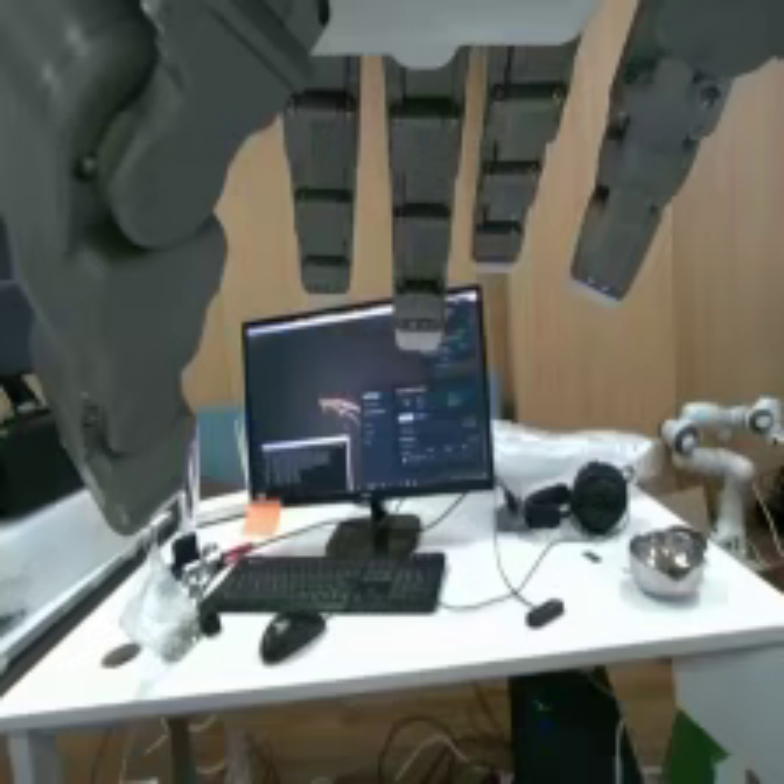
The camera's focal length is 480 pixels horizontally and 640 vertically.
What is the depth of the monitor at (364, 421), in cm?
108.1
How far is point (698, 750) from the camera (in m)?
1.052
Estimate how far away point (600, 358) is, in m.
2.589
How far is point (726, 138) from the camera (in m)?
2.612
